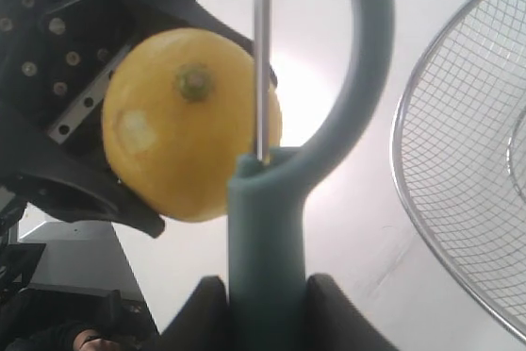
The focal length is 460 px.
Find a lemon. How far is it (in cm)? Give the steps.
Location: (174, 127)
Opposite edges: (146, 201), (213, 33)
Size in the image = √((213 - 146)² + (201 - 33)²) = 181 px
Actual size ≈ 5.0 cm
Distance = focal length × actual size / size in the image = 460 × 5.0 / 181 = 12.7 cm
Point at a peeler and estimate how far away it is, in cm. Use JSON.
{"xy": [268, 241], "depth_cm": 9.9}
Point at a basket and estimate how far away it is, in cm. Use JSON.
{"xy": [481, 166], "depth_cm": 31.9}
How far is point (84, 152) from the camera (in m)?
0.195
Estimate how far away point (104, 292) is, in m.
1.283
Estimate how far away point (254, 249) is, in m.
0.099
